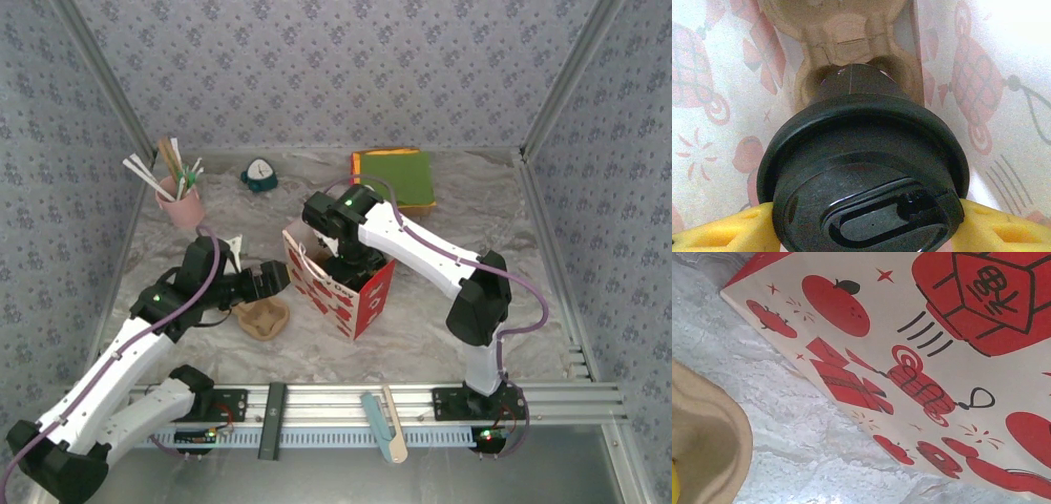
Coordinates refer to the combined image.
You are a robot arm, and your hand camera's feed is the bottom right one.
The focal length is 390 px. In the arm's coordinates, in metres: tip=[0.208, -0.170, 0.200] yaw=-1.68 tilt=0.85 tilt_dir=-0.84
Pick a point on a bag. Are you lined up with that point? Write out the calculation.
Bag: pixel (991, 270)
Spot straight below the gripper: (705, 428)
Offset right in the image: about 0.035 m
Offset up in the image: about 0.055 m
Image right, in the arm's axes = (cos(yaw), sin(yaw)) = (cos(-1.68), sin(-1.68)) = (-0.109, -0.994)
Image up, in the arm's axes = (-sin(yaw), cos(yaw)) = (0.994, -0.109)
Move = offset right * image right + offset up * image up = 0.035 * (-0.109, -0.994) + 0.055 * (0.994, -0.109) = (0.051, -0.041) m
Target = tip + move = (0.208, -0.170) + (0.051, -0.041) = (0.259, -0.211) m
Length of the move = sqrt(0.051^2 + (-0.041)^2) = 0.065 m
Lined up (within 0.02 m)? 0.065 >= 0.02, so no
